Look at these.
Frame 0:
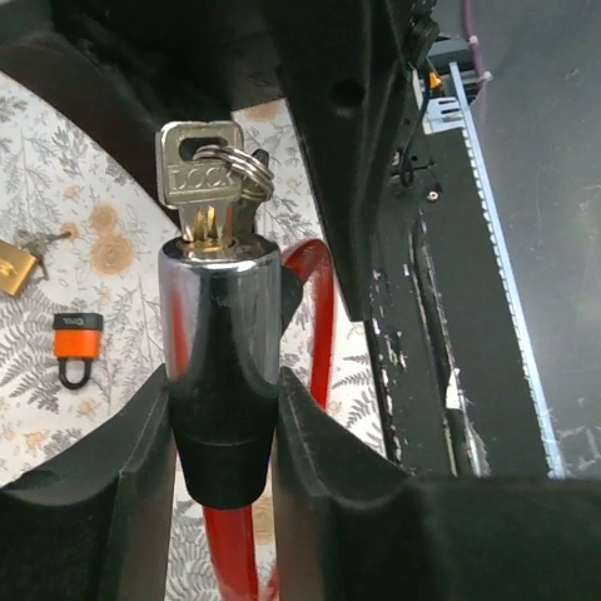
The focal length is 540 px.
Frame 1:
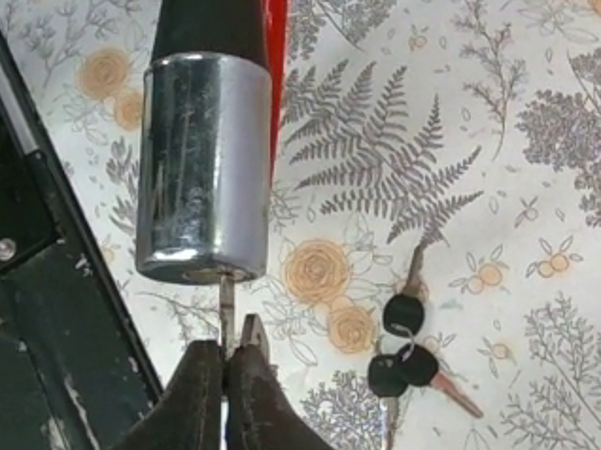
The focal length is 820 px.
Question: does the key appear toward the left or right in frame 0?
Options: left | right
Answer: left

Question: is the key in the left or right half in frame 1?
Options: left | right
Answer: right

